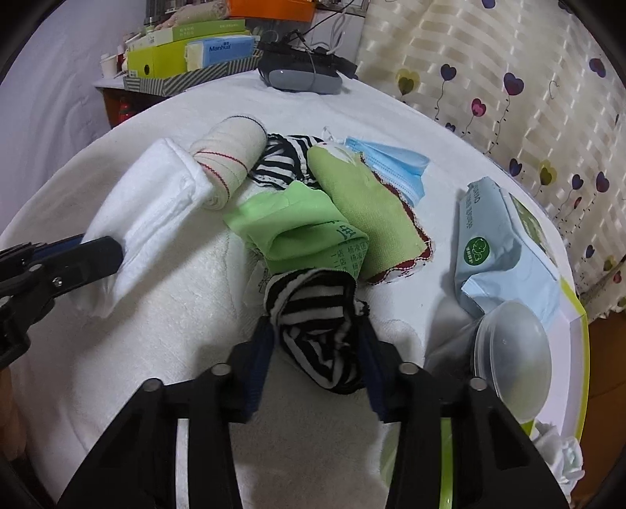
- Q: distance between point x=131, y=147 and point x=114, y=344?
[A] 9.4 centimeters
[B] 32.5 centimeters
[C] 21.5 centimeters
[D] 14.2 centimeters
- C
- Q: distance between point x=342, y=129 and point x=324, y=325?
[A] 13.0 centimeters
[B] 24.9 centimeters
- B
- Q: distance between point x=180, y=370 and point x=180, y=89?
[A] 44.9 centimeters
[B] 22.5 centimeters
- A
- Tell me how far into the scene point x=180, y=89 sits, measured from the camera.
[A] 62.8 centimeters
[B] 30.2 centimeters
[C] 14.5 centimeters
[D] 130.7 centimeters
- B
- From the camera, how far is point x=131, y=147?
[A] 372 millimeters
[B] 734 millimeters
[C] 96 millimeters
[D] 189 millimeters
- D
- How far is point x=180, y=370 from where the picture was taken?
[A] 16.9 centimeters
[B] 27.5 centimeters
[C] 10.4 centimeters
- C
